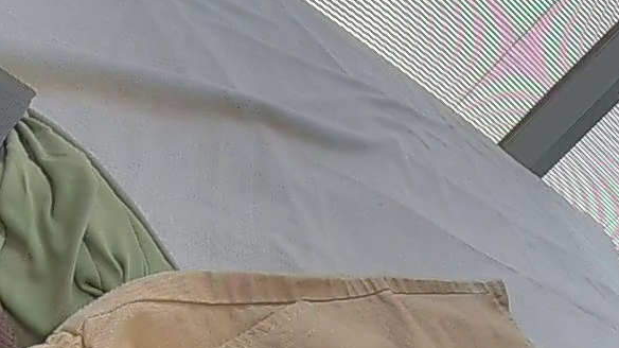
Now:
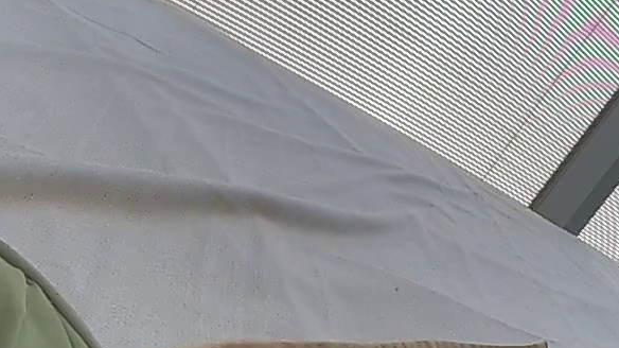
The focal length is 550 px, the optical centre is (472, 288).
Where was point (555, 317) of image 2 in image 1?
[517, 249]
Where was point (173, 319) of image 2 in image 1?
[196, 208]
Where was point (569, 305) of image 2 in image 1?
[530, 240]
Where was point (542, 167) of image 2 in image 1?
[513, 107]
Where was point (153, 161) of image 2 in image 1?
[169, 63]
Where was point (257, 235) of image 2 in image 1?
[262, 141]
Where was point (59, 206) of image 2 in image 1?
[92, 97]
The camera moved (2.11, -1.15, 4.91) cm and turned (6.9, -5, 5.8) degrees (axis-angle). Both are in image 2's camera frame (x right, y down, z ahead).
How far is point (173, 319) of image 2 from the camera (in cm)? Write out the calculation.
Same point in image 1: (196, 208)
Lens distortion: too large to triangulate
Depth ≈ 27.3 cm
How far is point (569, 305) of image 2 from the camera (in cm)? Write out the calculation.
Same point in image 1: (530, 240)
Lens distortion: small
Corrected for the turn = (530, 240) rotated by (-6.9, 5, -5.8) degrees = (577, 298)
Parallax in x = 577 - 569 = 8 px, too small to triangulate
Depth ≈ 83.1 cm
